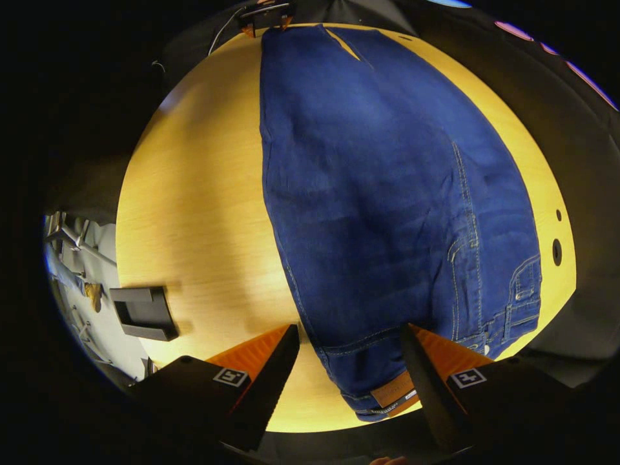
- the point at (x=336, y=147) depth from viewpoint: 161 mm
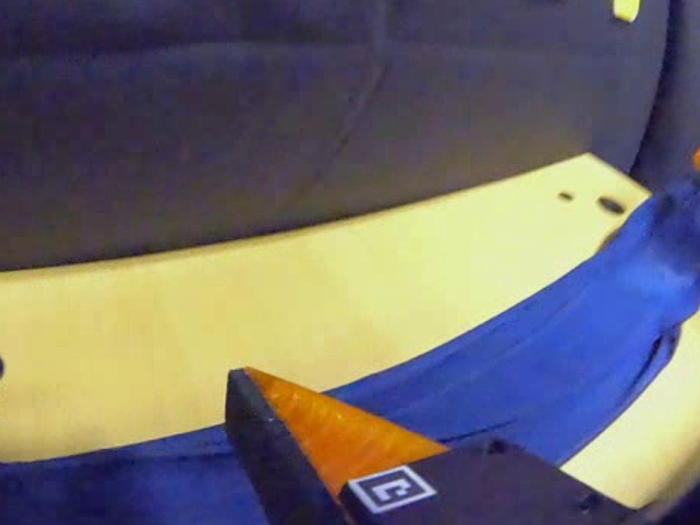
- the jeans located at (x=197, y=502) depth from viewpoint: 276 mm
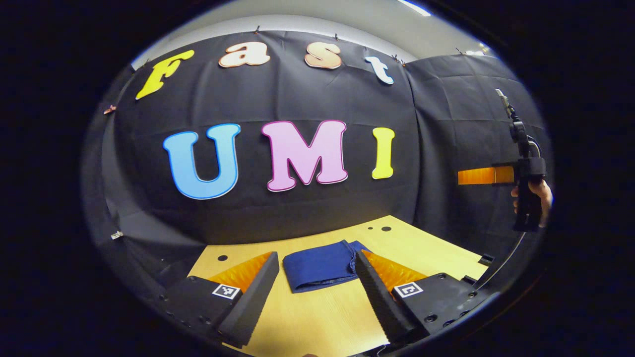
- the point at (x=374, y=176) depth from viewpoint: 727 mm
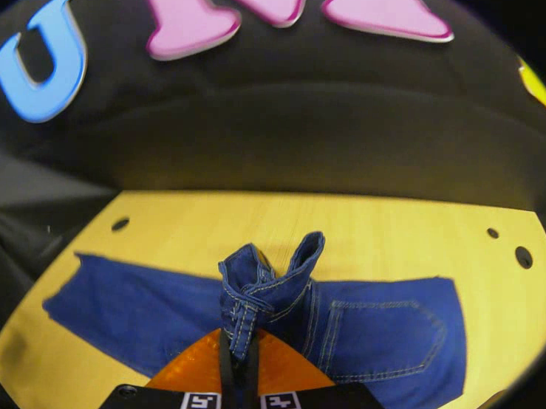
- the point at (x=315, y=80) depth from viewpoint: 260 mm
